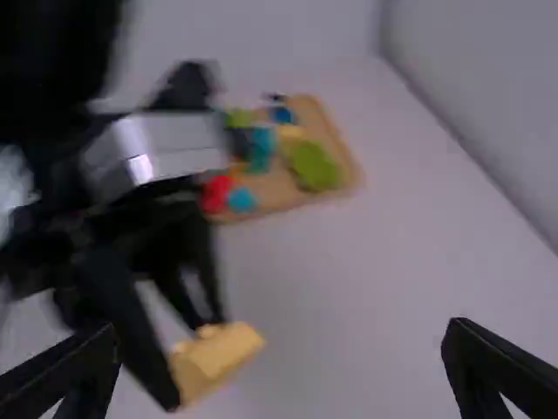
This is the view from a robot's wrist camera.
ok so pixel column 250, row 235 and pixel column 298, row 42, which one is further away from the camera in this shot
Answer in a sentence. Pixel column 298, row 42, it's more distant.
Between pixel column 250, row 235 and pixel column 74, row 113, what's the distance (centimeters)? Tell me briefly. Best guess: 31.3 cm.
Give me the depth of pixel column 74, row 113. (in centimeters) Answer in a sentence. The depth is 18.4 cm.
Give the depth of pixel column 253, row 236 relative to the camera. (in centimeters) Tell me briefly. 47.4 cm or so.
